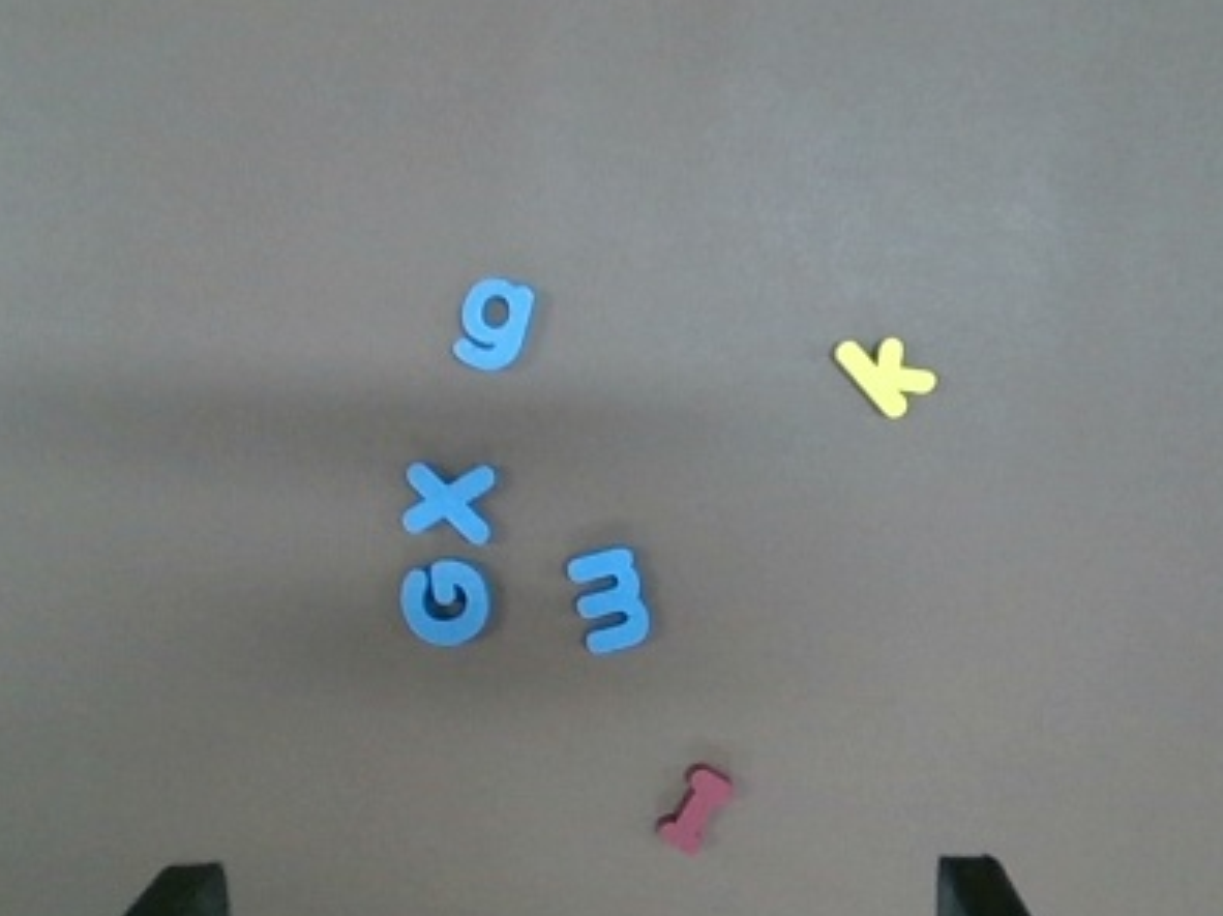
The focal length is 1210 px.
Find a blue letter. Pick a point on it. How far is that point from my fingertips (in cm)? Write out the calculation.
Where the fingertips would meet: at (585, 877), depth ~ 16.4 cm
Blue letter: at (488, 343), depth ~ 42.6 cm
Forward = object depth - fingertip depth = 42.6 - 16.4 = 26.2 cm
Right of the fingertips ~ -5.1 cm
Down from the fingertips ~ -9.4 cm
Distance = sqrt(forward**2 + right**2 + down**2) = sqrt(26.2**2 + (-5.1)**2 + (-9.4)**2) = 28.3 cm
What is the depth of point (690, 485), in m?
0.437
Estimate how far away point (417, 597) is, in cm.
43.5
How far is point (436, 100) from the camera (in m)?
0.422
